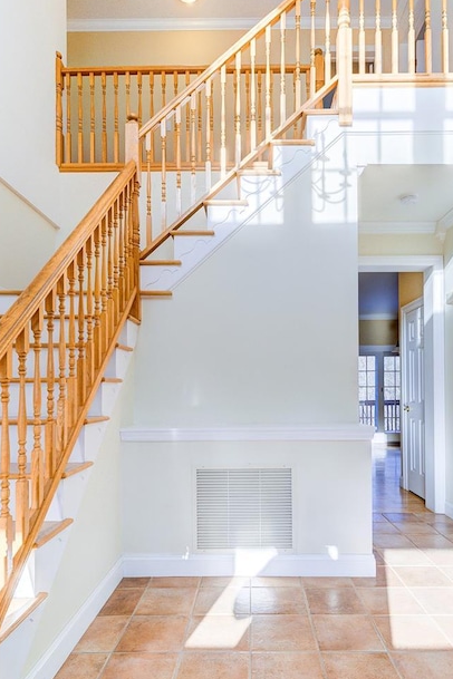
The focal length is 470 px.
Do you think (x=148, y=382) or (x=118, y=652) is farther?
(x=148, y=382)

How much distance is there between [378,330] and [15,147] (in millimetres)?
9222

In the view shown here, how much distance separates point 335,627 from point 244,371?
4.84 ft

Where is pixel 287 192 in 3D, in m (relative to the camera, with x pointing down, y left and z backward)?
(-0.88, -0.38, -2.97)

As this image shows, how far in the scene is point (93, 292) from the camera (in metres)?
2.43

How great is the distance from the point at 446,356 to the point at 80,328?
3245 millimetres

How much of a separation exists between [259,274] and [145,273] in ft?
2.31

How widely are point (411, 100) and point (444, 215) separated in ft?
4.08

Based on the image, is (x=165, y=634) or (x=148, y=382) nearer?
(x=165, y=634)

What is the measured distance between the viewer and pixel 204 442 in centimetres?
281

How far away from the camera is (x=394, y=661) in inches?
69.2

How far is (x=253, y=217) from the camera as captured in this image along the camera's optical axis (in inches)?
118

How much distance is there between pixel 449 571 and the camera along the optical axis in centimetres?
265

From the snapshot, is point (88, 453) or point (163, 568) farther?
point (163, 568)

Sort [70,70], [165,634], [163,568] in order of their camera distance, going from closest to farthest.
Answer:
[165,634] < [163,568] < [70,70]

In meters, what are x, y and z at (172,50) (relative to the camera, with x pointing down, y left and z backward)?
(-3.18, 0.58, -5.72)

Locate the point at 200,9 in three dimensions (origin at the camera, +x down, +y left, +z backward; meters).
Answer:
(-3.47, 0.26, -5.49)

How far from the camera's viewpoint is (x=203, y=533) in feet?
9.05

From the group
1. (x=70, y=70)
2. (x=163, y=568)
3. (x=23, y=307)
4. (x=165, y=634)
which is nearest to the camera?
(x=23, y=307)

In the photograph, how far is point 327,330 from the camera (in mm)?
2888

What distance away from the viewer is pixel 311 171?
2.98 meters

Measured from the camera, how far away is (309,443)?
2760 mm

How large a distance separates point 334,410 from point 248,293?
892 millimetres
